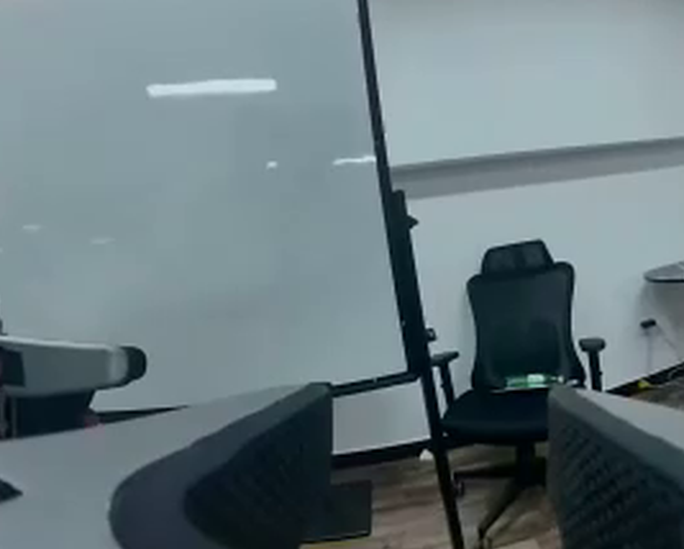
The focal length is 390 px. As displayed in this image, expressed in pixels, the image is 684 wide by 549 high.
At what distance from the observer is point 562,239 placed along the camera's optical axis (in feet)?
6.282

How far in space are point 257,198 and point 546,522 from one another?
1538mm

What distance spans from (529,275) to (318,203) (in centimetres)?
144.4

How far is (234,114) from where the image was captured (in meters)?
0.677

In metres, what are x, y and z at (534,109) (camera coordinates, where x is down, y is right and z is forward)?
(-0.903, 1.041, 1.819)

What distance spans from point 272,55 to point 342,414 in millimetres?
1866

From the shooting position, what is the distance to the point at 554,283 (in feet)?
5.508

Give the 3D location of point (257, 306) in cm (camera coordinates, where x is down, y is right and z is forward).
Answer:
(5.6, -14.5, 68.7)

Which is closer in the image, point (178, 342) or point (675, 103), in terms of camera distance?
point (178, 342)

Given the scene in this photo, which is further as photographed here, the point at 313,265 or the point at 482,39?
the point at 482,39

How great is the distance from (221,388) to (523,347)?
1.440m

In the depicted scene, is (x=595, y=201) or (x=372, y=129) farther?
(x=595, y=201)

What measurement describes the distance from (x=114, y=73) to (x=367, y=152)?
0.527m

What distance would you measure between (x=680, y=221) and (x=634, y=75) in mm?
1001

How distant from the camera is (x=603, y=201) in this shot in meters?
1.875

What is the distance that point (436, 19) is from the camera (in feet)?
6.078

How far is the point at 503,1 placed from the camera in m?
1.800

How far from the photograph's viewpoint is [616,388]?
6.357 ft

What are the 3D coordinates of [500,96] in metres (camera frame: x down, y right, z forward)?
(-0.968, 0.845, 1.836)

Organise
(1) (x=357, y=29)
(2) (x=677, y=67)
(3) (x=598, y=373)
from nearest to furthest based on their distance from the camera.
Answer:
(1) (x=357, y=29) < (3) (x=598, y=373) < (2) (x=677, y=67)

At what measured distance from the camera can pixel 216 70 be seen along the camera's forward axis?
26.57 inches

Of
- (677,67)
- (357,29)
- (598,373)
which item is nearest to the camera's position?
(357,29)

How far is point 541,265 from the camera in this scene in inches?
68.94
